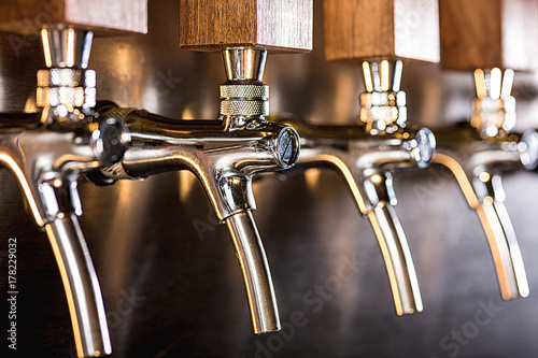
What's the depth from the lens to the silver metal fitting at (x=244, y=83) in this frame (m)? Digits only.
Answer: 0.518
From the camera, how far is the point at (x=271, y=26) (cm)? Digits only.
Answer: 51.7
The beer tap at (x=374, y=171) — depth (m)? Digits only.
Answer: 0.596
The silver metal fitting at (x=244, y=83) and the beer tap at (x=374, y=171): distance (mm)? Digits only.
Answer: 111
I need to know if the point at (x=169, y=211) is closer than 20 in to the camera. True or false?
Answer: False
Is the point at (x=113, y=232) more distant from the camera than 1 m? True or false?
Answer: False
